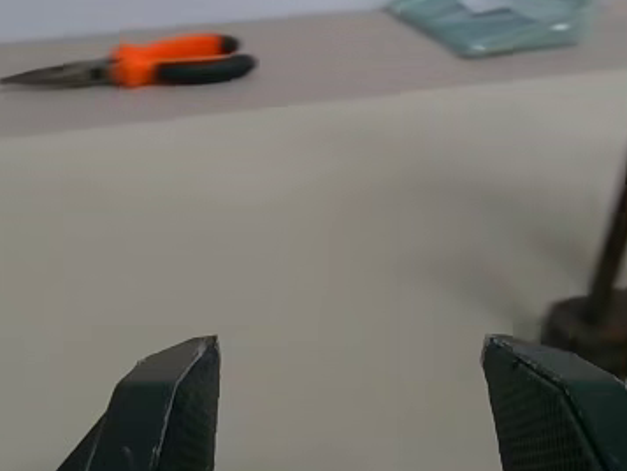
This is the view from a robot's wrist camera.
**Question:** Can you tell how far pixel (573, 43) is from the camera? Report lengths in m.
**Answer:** Estimated at 0.543 metres.

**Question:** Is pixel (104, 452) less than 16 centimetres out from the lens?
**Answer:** yes

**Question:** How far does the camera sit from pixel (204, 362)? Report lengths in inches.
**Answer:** That's 3.6 inches.

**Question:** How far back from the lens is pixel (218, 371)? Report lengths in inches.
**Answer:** The depth is 3.9 inches.

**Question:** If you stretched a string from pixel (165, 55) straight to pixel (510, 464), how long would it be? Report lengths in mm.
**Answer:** 424 millimetres

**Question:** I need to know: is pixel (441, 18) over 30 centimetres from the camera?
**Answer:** yes

